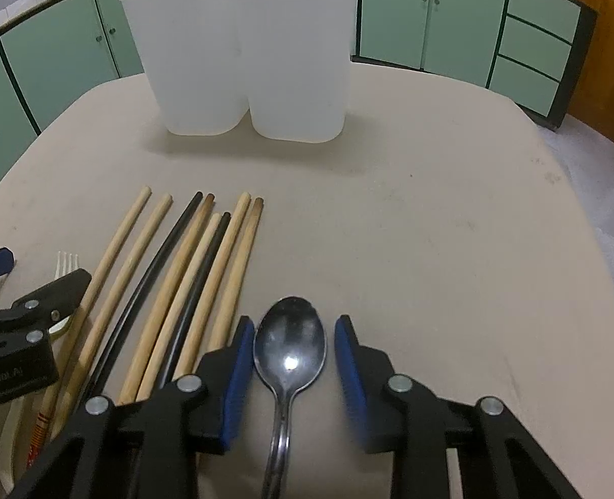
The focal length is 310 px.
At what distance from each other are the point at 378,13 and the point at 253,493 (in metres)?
1.786

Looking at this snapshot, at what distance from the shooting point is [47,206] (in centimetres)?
18.4

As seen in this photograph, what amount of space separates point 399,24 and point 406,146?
154.5 cm

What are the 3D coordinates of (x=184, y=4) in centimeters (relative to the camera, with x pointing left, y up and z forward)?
(7.0, 14.4, 12.9)

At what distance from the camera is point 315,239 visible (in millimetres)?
157

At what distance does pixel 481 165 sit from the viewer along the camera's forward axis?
0.636 feet

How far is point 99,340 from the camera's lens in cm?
12.3

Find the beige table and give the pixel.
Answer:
[446,234]

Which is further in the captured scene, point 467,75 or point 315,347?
point 467,75

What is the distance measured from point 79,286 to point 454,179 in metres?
0.228

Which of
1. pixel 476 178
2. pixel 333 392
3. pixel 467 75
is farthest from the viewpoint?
pixel 467 75

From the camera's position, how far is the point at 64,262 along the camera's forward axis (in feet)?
0.495

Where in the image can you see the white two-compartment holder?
(254, 56)

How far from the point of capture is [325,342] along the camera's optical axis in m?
0.120

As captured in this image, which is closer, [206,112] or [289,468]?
[289,468]

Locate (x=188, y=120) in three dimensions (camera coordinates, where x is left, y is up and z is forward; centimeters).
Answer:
(8.9, 9.8, 20.8)

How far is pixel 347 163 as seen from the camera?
0.193 metres

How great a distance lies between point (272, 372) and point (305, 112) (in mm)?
156

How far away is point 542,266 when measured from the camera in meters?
0.143
